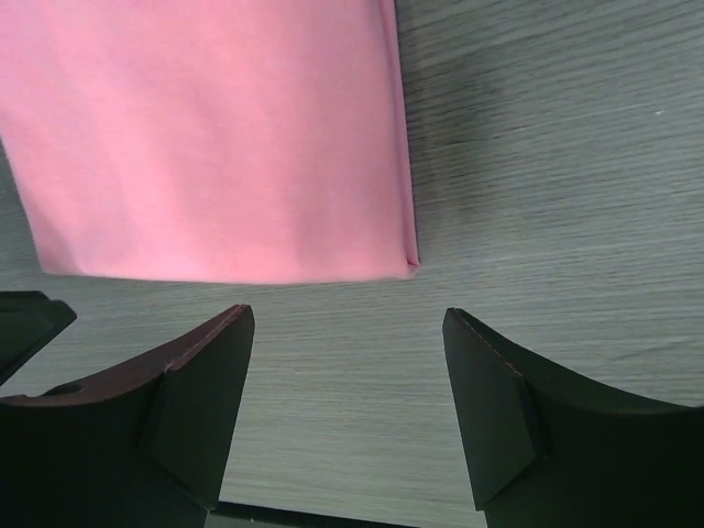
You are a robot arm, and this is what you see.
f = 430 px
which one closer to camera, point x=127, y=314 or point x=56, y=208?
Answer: point x=56, y=208
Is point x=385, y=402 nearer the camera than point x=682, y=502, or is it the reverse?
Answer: point x=682, y=502
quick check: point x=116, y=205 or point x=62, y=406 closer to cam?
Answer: point x=62, y=406
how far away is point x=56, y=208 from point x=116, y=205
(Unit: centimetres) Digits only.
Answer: 3.9
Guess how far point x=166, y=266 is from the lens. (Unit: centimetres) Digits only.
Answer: 21.7
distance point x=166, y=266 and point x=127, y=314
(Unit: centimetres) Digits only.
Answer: 8.4
